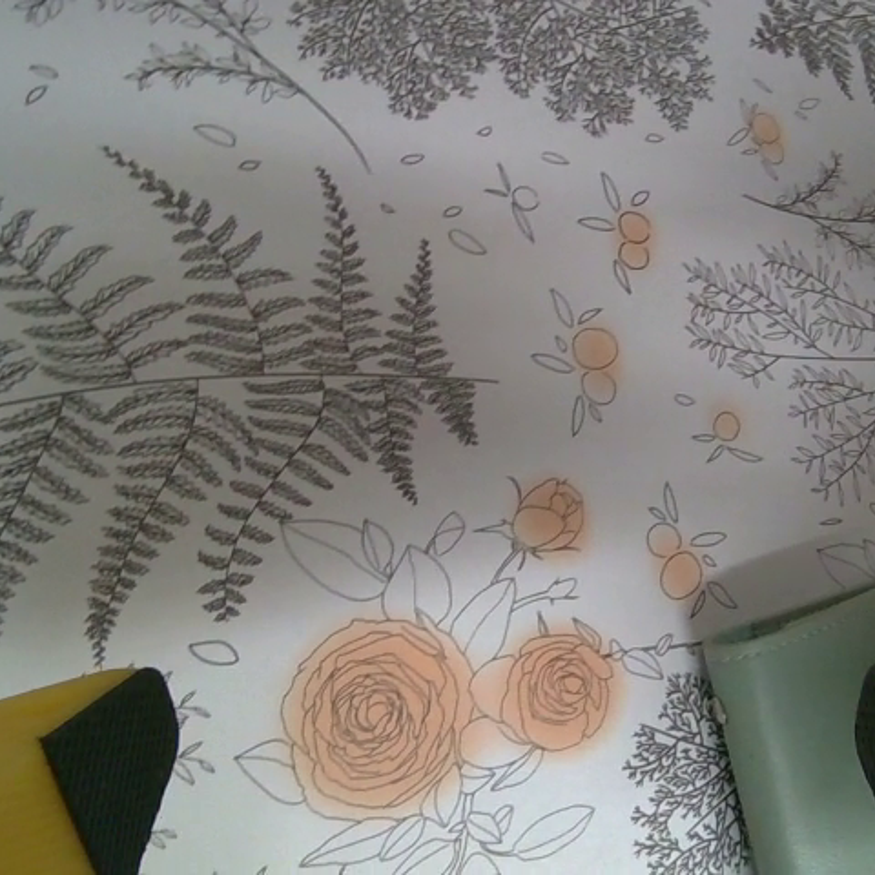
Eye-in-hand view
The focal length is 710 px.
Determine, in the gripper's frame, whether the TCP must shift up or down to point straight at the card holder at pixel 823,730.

down

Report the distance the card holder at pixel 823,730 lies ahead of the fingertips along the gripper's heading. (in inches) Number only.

1.9

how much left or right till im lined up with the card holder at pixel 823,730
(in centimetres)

7.3 right

